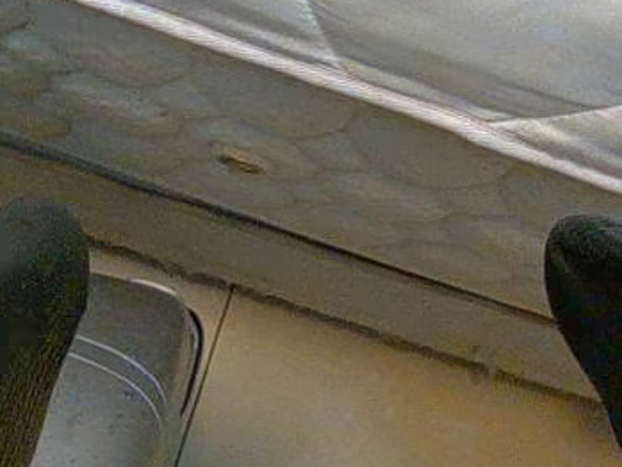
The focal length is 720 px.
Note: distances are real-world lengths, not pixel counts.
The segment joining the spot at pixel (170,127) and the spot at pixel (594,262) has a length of 0.277 meters.
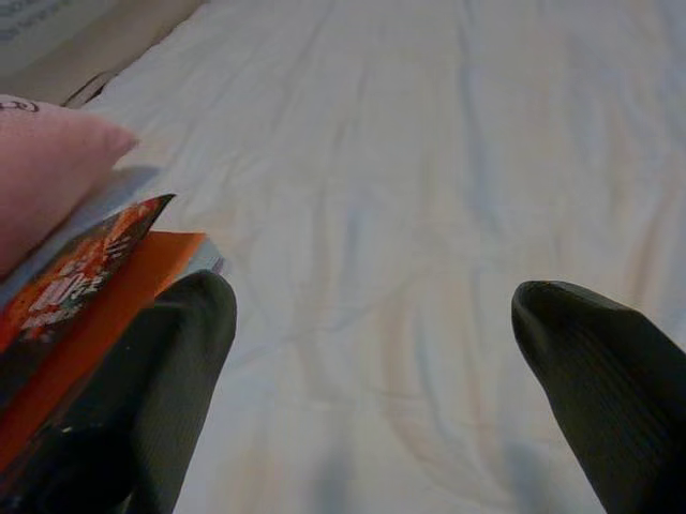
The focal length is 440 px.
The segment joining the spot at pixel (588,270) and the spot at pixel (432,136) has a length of 0.174 meters.
